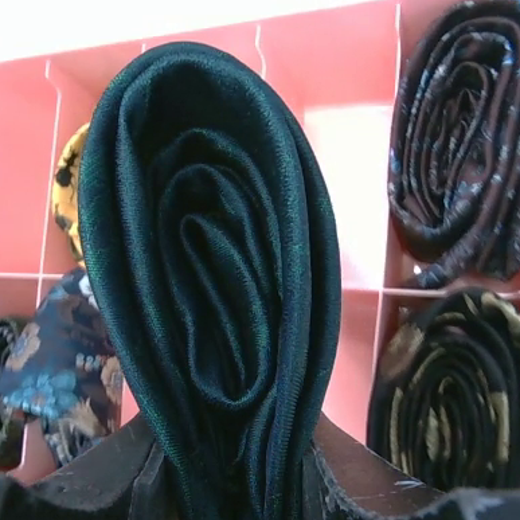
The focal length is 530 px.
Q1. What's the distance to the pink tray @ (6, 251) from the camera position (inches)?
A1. About 12.5 inches.

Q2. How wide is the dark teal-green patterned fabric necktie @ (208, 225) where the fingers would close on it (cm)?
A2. About 4.2 centimeters.

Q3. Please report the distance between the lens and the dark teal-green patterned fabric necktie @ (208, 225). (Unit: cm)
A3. About 10.0 centimeters.

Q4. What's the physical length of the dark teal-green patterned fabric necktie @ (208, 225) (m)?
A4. About 0.084 meters.

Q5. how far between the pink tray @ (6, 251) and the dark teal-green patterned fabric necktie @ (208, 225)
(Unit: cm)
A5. About 25.7 centimeters.

